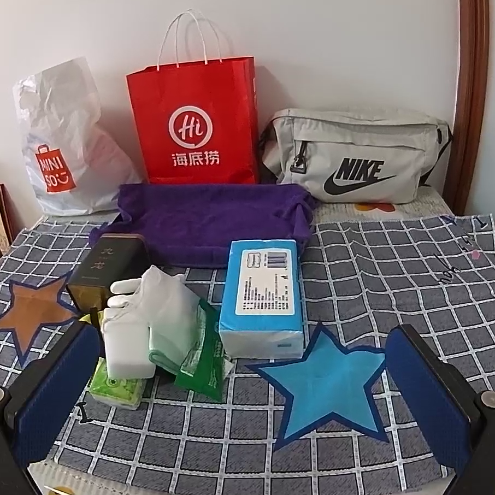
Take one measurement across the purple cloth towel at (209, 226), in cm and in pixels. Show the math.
True span ≈ 35.3 cm
Endpoints: (105, 226), (310, 226)
Apparent span = 310 - 105 = 205 px
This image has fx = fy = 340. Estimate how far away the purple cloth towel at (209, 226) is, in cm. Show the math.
Distance = focal length * true span / apparent span = 340 * 35.3 / 205 = 58.5 cm
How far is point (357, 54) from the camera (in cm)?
62.0
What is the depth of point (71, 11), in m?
0.586
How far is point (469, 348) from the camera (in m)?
0.329
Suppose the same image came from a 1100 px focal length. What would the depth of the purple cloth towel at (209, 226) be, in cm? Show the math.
Distance = focal length * true span / apparent span = 1100 * 35.3 / 205 = 189.4 cm
